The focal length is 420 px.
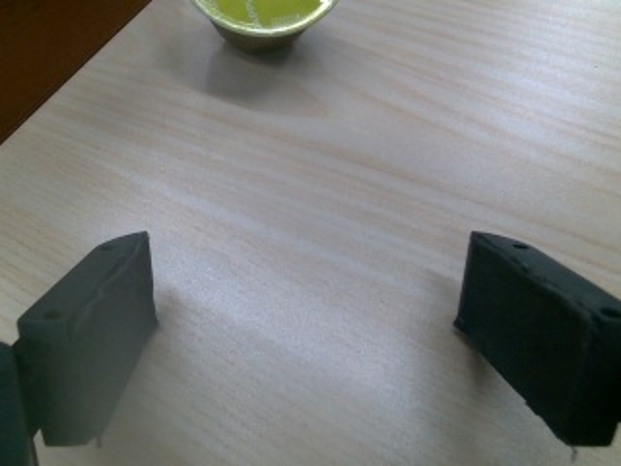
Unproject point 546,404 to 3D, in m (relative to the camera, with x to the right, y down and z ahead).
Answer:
(0.038, 0.028, 0.072)

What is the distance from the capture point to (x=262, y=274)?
11.2 centimetres

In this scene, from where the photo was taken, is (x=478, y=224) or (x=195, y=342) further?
(x=478, y=224)

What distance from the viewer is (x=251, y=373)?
0.328 feet

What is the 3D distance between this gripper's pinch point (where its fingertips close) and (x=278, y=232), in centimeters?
1.2

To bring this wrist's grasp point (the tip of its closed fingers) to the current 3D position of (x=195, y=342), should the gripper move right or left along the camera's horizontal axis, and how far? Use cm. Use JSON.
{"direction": "left", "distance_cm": 2.7}

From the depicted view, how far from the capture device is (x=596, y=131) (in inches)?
5.67

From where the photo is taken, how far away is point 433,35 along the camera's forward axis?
162 millimetres

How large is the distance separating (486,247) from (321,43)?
0.106m

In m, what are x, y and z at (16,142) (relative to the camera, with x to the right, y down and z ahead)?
(-0.094, -0.029, 0.126)

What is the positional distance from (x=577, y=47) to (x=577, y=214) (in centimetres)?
7.4

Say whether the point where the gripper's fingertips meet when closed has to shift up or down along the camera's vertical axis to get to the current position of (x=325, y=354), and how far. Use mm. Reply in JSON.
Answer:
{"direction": "down", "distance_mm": 23}

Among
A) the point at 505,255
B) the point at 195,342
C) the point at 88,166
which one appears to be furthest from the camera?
the point at 88,166

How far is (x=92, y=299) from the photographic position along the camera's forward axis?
6.3cm

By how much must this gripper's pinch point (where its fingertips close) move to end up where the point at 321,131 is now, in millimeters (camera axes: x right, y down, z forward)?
(5, -39, 24)

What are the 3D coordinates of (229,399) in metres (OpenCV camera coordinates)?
(-0.019, 0.039, 0.097)

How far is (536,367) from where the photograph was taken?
0.074 meters

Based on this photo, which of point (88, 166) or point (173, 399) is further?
point (88, 166)

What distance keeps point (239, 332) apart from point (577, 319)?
7.0cm

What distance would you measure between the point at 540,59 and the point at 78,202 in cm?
16.4

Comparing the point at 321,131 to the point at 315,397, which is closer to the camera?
the point at 315,397

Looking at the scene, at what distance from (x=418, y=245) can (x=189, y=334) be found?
66mm

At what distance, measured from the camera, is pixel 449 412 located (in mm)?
100

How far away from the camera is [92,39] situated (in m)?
0.146

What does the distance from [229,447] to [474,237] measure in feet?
0.228

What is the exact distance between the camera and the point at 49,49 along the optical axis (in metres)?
0.133

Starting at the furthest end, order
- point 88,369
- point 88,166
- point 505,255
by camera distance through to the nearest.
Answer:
point 88,166 → point 505,255 → point 88,369
